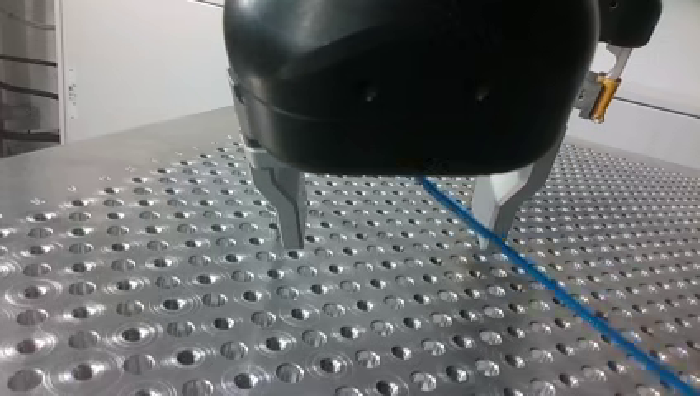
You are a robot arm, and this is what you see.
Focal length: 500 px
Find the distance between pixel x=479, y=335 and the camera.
Measured from the camera, pixel x=479, y=335 is 7.9 inches away.
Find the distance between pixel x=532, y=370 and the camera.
Measured from the camera, pixel x=532, y=370 is 7.4 inches away.
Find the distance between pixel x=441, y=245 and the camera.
Measured from the camera, pixel x=441, y=245 is 10.8 inches away.
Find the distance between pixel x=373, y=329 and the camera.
Measured from the camera, pixel x=373, y=329 is 7.6 inches away.
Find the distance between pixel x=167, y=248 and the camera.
Measured from the camera, pixel x=167, y=248 is 8.3 inches away.
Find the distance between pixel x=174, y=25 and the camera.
Measured from the camera, pixel x=174, y=25 is 51.0 inches away.
